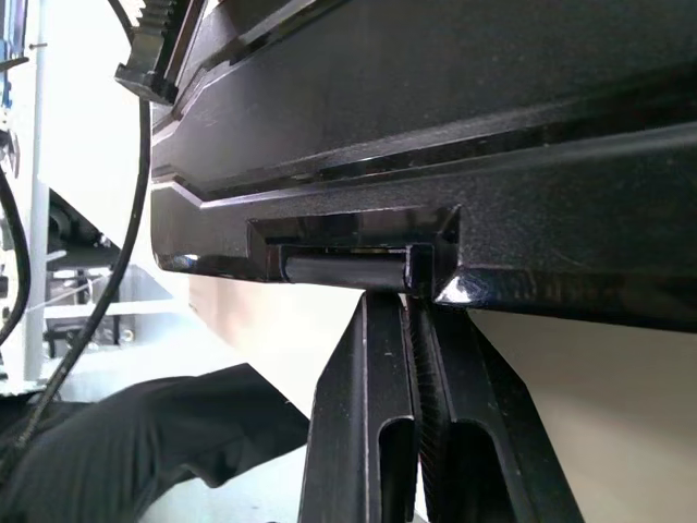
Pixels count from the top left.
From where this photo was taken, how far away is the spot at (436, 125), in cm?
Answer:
6.5 cm
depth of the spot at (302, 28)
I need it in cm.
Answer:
9.0 cm
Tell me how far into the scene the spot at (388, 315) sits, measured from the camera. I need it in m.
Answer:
0.072 m
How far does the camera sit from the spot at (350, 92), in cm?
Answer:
7.8 cm
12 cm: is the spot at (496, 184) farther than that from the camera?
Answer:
No
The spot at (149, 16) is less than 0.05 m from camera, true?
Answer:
No
